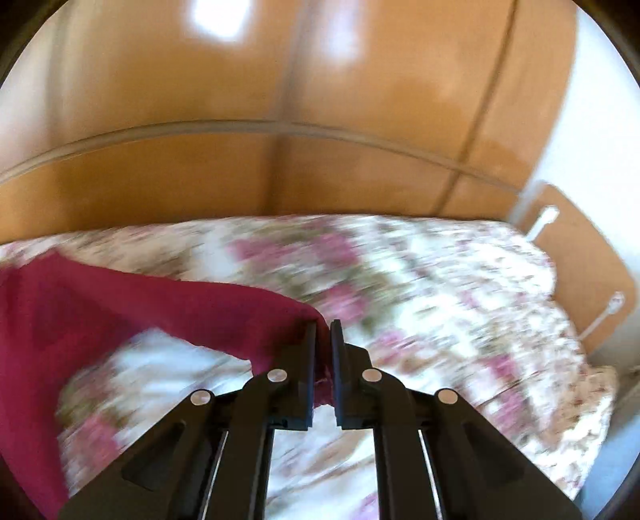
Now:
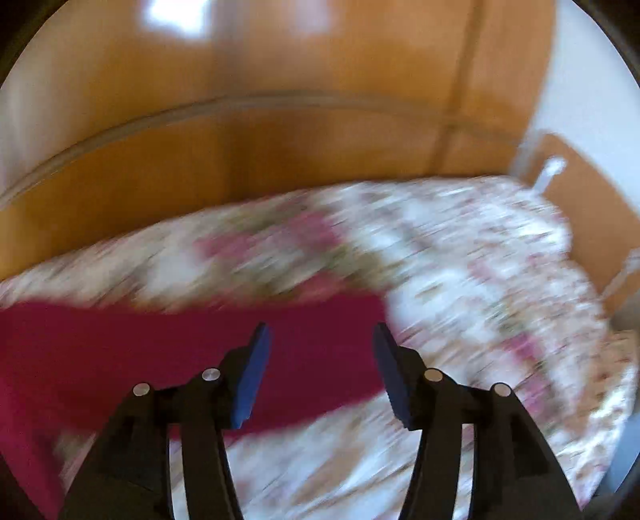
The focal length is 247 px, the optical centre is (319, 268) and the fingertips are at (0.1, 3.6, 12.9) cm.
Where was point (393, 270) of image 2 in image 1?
[398, 289]
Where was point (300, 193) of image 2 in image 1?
[325, 217]
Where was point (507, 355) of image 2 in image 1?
[486, 370]
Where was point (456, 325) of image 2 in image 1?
[447, 340]
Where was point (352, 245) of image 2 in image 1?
[368, 265]
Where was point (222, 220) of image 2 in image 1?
[258, 228]
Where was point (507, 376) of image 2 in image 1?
[486, 386]
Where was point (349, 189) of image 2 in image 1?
[366, 218]
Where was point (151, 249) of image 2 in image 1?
[192, 241]
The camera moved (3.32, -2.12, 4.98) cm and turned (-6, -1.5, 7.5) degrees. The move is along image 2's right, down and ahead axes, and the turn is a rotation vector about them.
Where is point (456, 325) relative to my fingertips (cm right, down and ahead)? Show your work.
Match in image 1: (447, 340)
Lens distortion: large, but it mostly cancels out here
With the camera's turn undone = (447, 340) rotated by (6, 1.5, -7.5) degrees = (459, 296)
Disparity in y = 296 - 325 = -29 px
Pixels from centre = 296 - 268 = 28 px
Depth = (focal length * move down - pixels from centre * move ahead) / disparity = (247 * (-2.12) - 28 * 4.98) / (-29) = (-523.64 - 139.44) / (-29) = -663.08 / (-29) = 22.9 cm
Right of the camera ≈ 14.6 cm
Down from the camera ≈ 6.1 cm
Offset = (right, down, depth) - fingertips = (14.6, 6.1, 22.9) - (0.1, 3.6, 12.9) = (14.5, 2.5, 10.0) cm
Would the fingertips close on that exact spot? no
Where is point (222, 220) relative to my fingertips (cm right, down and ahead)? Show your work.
Match in image 1: (258, 228)
Lens distortion: too large to triangulate
Estimated depth ≈ 27.7 cm
Right of the camera ≈ -11.7 cm
Down from the camera ≈ -5.8 cm
Offset = (right, down, depth) - fingertips = (-11.7, -5.8, 27.7) - (0.1, 3.6, 12.9) = (-11.8, -9.4, 14.8) cm
Would the fingertips close on that exact spot? no
